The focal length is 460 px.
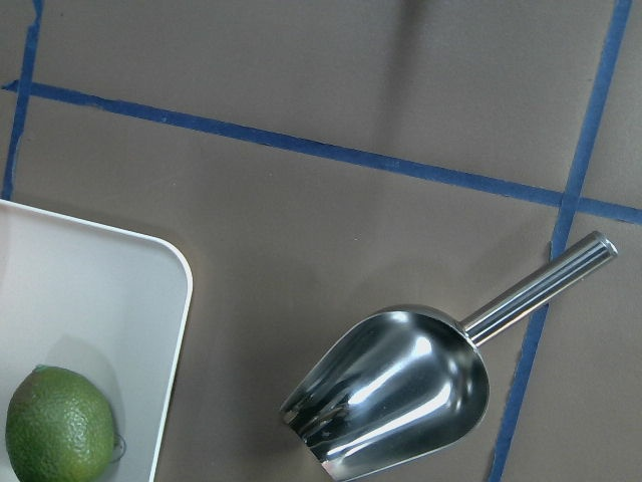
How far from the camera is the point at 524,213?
0.315m

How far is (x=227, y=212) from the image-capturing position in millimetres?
339

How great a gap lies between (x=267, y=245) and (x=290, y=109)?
98 mm

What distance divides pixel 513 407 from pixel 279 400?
0.167 meters

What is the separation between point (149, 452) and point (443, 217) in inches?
11.17

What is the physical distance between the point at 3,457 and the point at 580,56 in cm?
52.4

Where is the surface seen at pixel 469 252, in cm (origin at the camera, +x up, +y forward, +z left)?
(-0.9, 32.1, -10.2)

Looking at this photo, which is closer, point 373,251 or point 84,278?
point 373,251

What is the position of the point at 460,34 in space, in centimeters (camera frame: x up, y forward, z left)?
(13.7, 31.1, -9.3)

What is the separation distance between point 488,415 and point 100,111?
1.173ft

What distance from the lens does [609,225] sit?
309 mm

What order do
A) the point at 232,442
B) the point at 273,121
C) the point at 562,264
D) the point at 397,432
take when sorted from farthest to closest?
the point at 232,442
the point at 273,121
the point at 397,432
the point at 562,264

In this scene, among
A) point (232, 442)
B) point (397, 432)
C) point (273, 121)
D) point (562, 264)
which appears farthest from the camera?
point (232, 442)

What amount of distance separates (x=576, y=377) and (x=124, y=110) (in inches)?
14.70

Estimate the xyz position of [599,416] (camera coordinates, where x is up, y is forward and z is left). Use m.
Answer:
(-0.122, 0.319, -0.191)

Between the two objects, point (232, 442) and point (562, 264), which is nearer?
point (562, 264)

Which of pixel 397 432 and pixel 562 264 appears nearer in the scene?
pixel 562 264

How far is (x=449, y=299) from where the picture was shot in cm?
32.6

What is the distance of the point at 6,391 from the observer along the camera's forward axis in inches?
14.49

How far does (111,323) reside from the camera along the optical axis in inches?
13.91

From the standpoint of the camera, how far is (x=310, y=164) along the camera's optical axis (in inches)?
12.96

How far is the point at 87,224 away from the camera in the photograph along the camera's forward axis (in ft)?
1.136

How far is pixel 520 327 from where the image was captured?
321 millimetres
